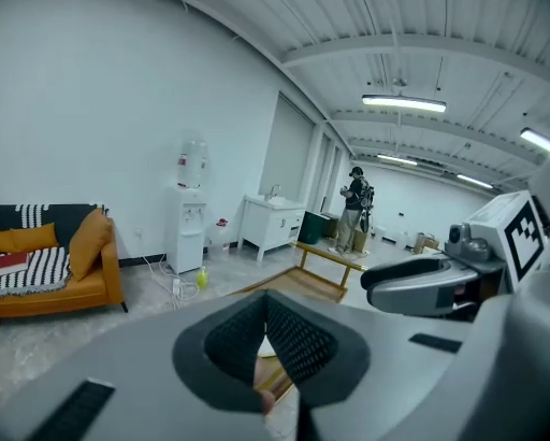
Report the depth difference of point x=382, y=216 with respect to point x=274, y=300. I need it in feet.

16.2ft

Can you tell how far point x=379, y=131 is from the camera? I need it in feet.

11.0ft

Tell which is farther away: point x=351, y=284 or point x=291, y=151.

Point x=291, y=151

